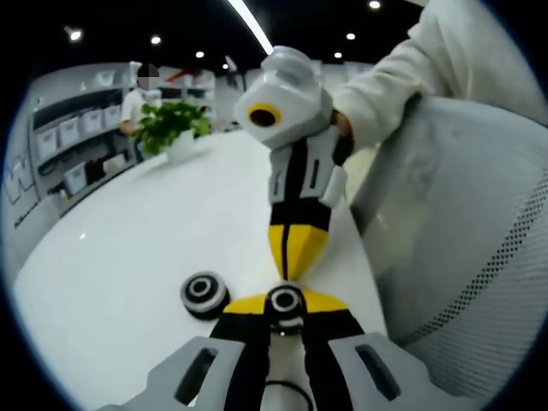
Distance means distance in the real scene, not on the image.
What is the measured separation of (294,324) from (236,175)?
1.235ft

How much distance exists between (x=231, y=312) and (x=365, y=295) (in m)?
0.113

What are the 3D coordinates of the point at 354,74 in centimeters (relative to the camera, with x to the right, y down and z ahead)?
(209.9, -383.9, 375.0)

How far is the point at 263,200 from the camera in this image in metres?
0.298

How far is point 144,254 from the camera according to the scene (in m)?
0.194

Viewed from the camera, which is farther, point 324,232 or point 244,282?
point 244,282

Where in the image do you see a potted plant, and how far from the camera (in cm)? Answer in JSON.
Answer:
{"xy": [172, 128], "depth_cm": 58.3}

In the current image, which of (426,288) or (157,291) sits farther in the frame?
(157,291)

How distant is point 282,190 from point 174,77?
13.871 feet

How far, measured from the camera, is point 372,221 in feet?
0.731

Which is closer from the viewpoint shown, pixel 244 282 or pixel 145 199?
pixel 244 282

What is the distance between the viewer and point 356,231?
0.685 feet

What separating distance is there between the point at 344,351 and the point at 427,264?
129 mm

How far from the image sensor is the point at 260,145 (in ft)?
2.495

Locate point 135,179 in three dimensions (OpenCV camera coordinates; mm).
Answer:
(-607, -130, 583)

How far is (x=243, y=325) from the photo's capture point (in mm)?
71

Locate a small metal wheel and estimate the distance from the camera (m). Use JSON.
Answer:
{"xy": [284, 301], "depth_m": 0.117}

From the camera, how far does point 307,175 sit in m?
0.145

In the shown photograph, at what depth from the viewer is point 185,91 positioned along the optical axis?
2596 millimetres
